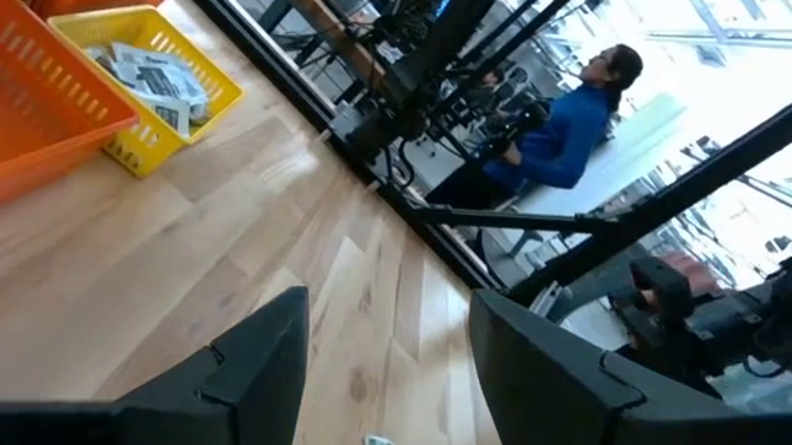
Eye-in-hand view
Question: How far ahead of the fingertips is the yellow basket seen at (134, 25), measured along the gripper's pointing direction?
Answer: Projected onto the approach axis, the distance from the fingertips to the yellow basket seen at (134, 25) comes to 34.1 centimeters.

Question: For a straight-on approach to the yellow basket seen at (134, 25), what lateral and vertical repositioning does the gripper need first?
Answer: Aiming the tool tip at the yellow basket seen at (134, 25) without moving forward requires 19.3 centimeters left and 8.6 centimeters up.

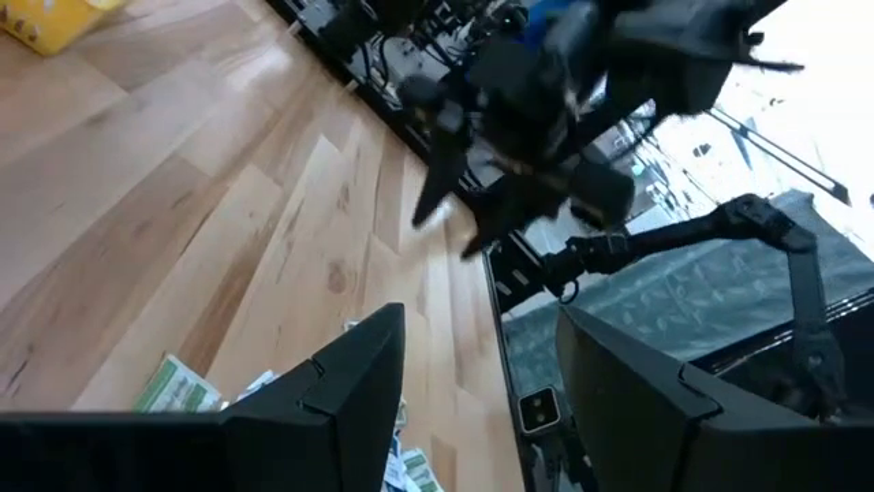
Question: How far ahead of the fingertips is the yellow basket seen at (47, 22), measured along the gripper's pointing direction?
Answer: Projected onto the approach axis, the distance from the fingertips to the yellow basket comes to 18.7 centimeters.

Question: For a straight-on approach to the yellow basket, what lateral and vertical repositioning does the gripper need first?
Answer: Aiming the tool tip at the yellow basket without moving forward requires 23.9 centimeters left and 9.3 centimeters up.

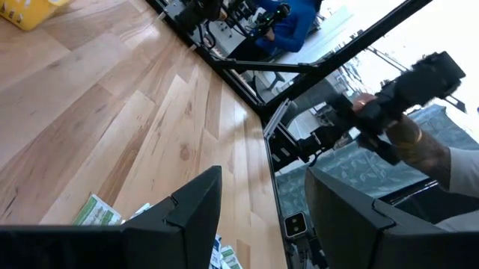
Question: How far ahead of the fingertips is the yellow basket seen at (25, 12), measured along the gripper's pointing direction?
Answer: Projected onto the approach axis, the distance from the fingertips to the yellow basket comes to 18.7 centimeters.

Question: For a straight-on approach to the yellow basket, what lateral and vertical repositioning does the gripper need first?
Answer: Aiming the tool tip at the yellow basket without moving forward requires 23.9 centimeters left and 9.3 centimeters up.

